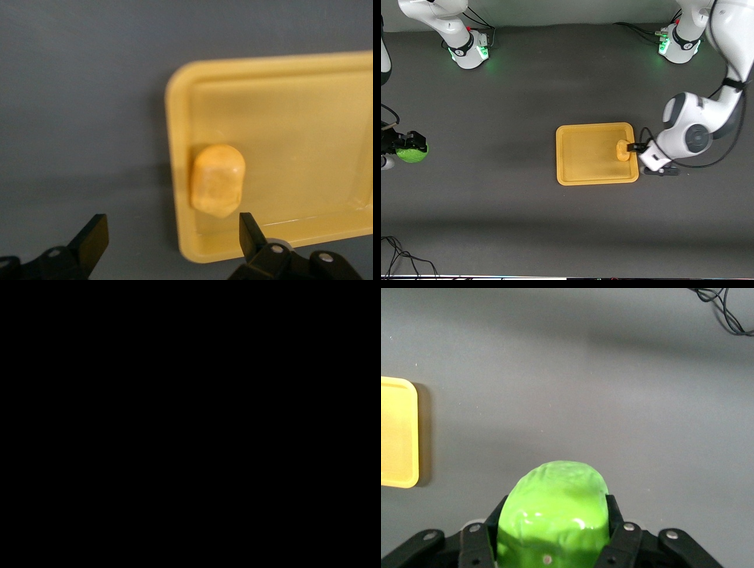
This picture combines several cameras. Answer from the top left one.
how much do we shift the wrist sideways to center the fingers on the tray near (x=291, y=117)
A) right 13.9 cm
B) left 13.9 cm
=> A
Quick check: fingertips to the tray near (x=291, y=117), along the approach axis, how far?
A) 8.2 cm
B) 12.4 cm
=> B
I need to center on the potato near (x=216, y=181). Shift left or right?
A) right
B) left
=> A
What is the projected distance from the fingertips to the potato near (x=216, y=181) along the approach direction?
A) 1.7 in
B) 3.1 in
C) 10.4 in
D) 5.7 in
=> B
